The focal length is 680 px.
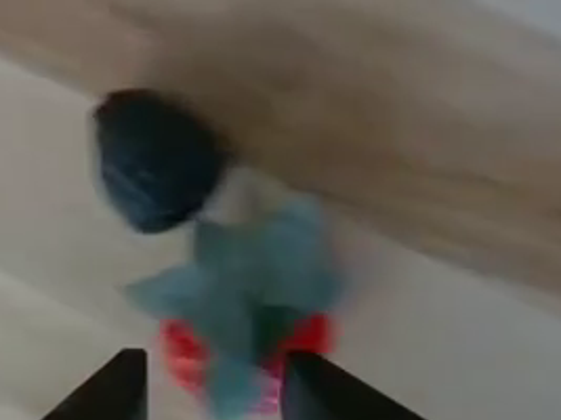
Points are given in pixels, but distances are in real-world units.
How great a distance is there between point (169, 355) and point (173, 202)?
0.034 meters

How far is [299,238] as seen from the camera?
0.138 m

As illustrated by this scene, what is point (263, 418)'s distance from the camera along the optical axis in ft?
0.477

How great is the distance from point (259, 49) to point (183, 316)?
0.179 ft

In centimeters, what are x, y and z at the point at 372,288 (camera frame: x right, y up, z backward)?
(1.8, -1.6, -14.2)

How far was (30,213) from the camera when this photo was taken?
0.144 meters

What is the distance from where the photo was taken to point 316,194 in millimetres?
139

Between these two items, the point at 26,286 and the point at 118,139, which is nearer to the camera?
the point at 118,139

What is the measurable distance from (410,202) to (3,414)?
105 millimetres

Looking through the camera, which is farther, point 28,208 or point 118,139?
point 28,208

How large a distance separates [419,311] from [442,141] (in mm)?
34

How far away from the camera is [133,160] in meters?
0.123

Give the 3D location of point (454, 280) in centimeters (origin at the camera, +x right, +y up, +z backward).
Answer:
(3.3, -1.4, -14.0)

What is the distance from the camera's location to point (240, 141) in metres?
0.139

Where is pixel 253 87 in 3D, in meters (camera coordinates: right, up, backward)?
(-0.006, 0.024, -0.137)

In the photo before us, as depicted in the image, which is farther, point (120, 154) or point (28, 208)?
point (28, 208)

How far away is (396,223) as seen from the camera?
13.9cm

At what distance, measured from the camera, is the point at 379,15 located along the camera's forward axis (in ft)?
0.437

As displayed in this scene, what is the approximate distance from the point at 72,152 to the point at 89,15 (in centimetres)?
2.8

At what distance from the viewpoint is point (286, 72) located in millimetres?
136
